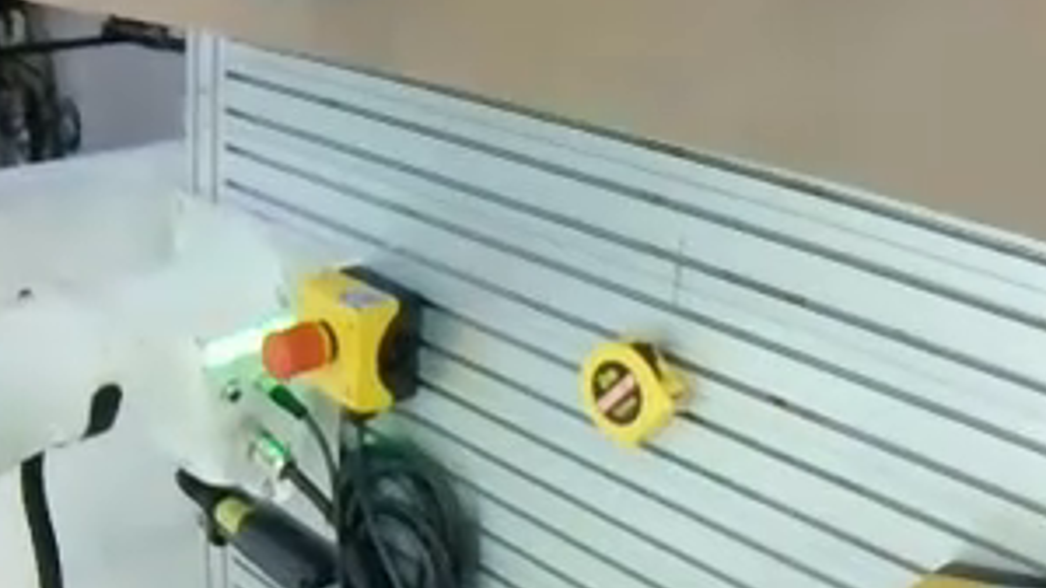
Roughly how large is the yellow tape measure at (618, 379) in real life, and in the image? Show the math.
Physical span ≈ 6.2 cm
Edges: (593, 354), (665, 426)
Span in pixels = √((665 − 593)² + (426 − 354)²) = 102 px
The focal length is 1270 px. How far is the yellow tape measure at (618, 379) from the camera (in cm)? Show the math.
Depth = focal length × physical span ÷ span in pixels = 1270 × 6.2 ÷ 102 = 77.2 cm
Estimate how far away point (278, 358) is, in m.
0.83
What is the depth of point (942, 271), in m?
0.60
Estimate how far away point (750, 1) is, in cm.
48.1
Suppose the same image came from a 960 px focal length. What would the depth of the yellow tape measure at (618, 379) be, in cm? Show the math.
Depth = focal length × physical span ÷ span in pixels = 960 × 6.2 ÷ 102 = 58.4 cm
